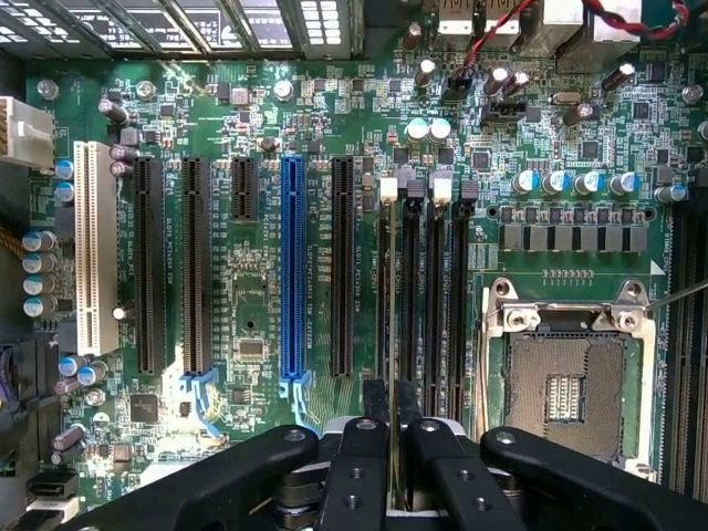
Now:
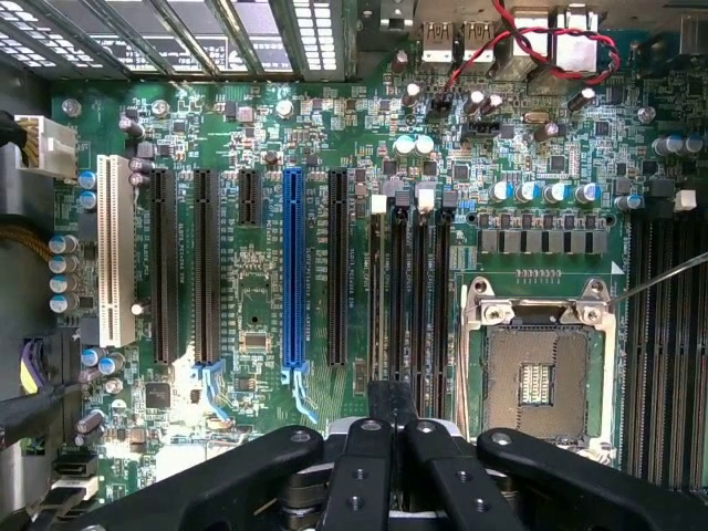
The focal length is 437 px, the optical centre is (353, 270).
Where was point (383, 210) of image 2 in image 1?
[393, 202]
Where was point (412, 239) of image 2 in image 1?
[425, 235]
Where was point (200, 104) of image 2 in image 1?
[190, 85]
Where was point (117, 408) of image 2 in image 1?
[100, 422]
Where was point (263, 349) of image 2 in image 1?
[260, 357]
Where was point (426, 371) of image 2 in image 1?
[441, 383]
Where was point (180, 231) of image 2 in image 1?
[168, 227]
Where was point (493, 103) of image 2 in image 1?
[519, 81]
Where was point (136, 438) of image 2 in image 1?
[120, 455]
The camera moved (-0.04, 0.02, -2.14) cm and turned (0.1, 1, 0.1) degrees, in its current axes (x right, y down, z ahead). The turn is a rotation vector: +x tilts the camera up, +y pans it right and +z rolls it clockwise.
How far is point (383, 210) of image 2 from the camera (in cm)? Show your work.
Match in image 1: (393, 202)
Lens distortion: small
With the camera's turn undone = (393, 202) rotated by (-0.1, -1, -0.1) degrees = (385, 203)
Disparity in y = 203 - 210 = -7 px, too small to triangulate
Estimated depth ~ 18.8 cm
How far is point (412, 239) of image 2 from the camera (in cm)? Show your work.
Match in image 1: (425, 235)
Lens distortion: small
With the camera's turn undone = (425, 235) rotated by (-0.1, -1, -0.1) degrees = (417, 236)
Disparity in x = 417 - 412 = 5 px, too small to triangulate
Estimated depth ~ 20.3 cm
